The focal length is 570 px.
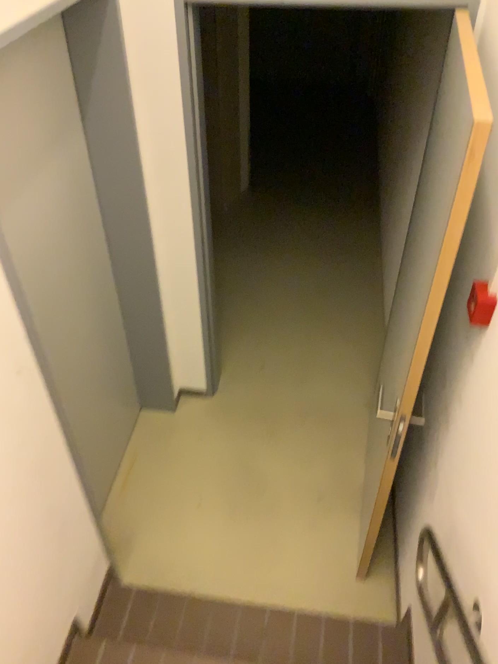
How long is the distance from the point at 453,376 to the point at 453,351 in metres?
0.08

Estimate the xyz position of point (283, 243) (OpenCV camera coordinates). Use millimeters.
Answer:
(272, -698, 4463)

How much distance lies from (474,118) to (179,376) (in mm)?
2129

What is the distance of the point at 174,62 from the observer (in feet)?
6.71

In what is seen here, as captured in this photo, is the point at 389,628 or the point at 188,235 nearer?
the point at 389,628

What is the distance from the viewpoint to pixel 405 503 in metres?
2.28

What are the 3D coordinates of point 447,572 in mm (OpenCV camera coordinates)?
(540, 653, 1550)

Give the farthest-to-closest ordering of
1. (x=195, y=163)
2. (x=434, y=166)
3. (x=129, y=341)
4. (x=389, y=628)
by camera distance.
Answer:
(x=129, y=341) > (x=195, y=163) > (x=389, y=628) > (x=434, y=166)

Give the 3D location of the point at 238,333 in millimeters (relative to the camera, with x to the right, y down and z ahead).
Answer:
(-68, 10, 3670)

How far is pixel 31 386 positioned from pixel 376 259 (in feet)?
10.5

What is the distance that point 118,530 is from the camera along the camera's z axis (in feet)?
8.61

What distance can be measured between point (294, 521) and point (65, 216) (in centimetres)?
169

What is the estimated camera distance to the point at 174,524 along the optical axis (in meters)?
2.66

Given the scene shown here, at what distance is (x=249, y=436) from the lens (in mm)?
3061

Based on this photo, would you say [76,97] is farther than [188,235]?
No

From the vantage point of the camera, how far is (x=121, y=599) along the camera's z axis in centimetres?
230

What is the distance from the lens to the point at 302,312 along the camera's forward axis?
382 centimetres

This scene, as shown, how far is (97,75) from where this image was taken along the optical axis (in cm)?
200

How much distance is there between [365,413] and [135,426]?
128cm

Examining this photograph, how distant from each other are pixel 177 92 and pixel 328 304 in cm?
208

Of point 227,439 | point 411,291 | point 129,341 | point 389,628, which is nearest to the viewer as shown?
point 411,291

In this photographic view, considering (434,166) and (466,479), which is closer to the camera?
(466,479)

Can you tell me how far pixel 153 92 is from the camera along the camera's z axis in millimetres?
2098
